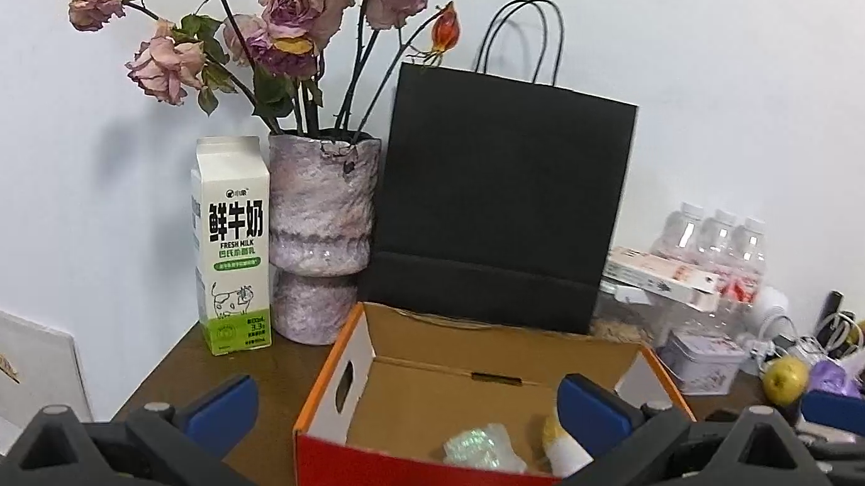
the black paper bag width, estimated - 25.0cm
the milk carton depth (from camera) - 43.9cm
